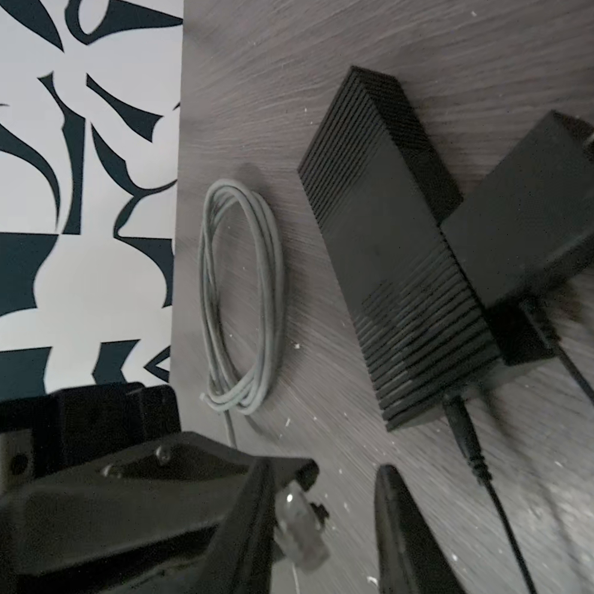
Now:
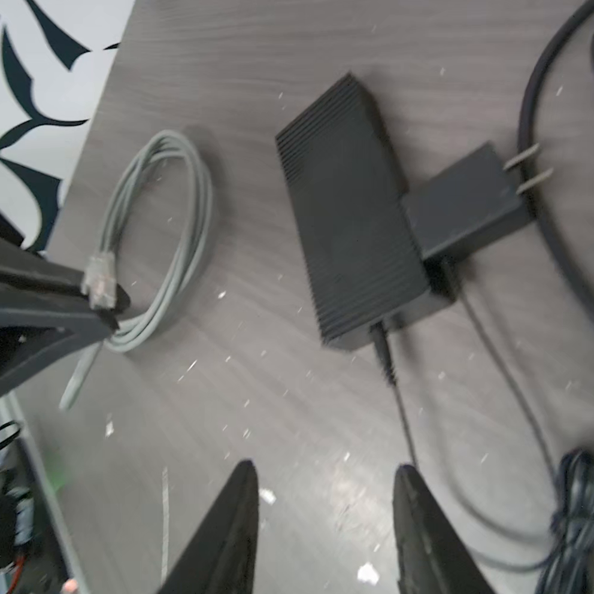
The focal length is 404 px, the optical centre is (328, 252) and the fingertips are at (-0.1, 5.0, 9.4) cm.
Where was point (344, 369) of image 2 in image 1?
[428, 440]
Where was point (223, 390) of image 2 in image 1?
[317, 453]
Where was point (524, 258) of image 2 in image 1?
out of view
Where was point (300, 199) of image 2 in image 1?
[333, 240]
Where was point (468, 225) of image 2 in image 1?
[545, 253]
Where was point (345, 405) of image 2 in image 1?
[439, 486]
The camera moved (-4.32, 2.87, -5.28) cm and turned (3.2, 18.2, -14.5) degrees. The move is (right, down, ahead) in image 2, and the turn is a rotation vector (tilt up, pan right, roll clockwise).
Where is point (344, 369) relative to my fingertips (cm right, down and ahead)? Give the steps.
Same point in image 1: (428, 440)
Lens distortion: small
With the camera's turn undone = (428, 440) rotated by (-3.2, -18.2, 14.5) degrees = (246, 470)
Shift in y = 470 - 369 = 101 px
Pixels from centre = 470 - 252 = 218 px
Depth = (focal length * move down - pixels from centre * move ahead) / shift = (404 * 2.87 - 218 * (-5.28)) / 101 = (1159.48 - (-1151.04)) / 101 = 2310.52 / 101 = 22.9 cm
Right of the camera: about 0.9 cm
Down from the camera: about 6.2 cm
Offset = (right, down, depth) - fingertips = (0.9, 6.2, 22.9) - (-0.1, 5.0, 9.4) = (1.0, 1.2, 13.5) cm
Is that point where the fingertips would close? no
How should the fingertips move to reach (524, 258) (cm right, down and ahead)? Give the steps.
Same point in image 1: out of view, so can't triangulate
Estimated depth: about 18.7 cm
Right of the camera = (x - centre x) * depth / focal length = (524 - 328) * 18.7 / 404 = 9.1 cm
Down from the camera = (y - centre y) * depth / focal length = (258 - 252) * 18.7 / 404 = 0.3 cm
Offset = (right, down, depth) - fingertips = (9.1, 0.3, 18.7) - (-0.1, 5.0, 9.4) = (9.2, -4.7, 9.3) cm
Is that point where the fingertips would close? no
